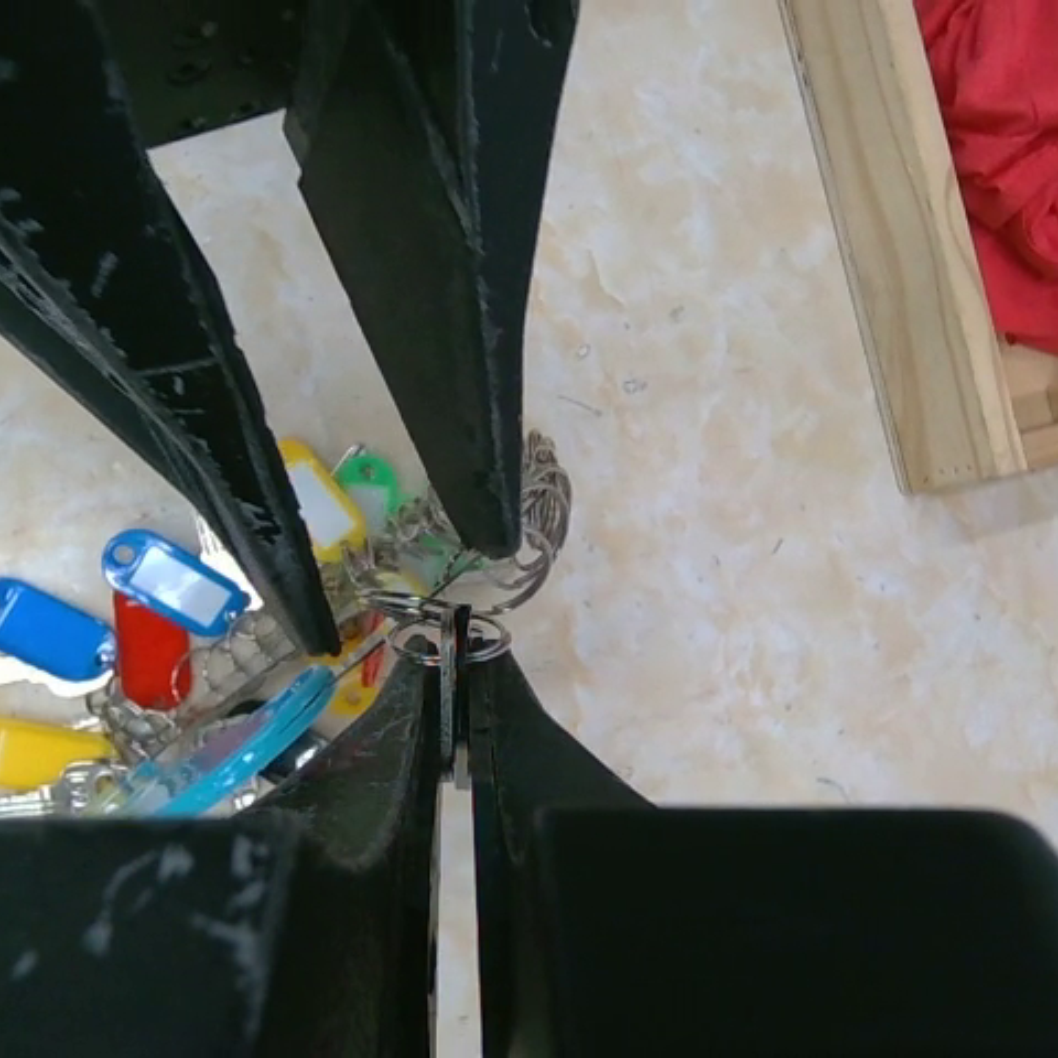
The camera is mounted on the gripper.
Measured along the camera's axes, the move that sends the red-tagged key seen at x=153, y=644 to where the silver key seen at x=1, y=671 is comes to 44 millimeters left, 7 millimeters down and 12 millimeters back.
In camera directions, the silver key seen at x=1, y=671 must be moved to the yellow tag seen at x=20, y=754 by 9 millimeters right, 26 millimeters down and 4 millimeters back.
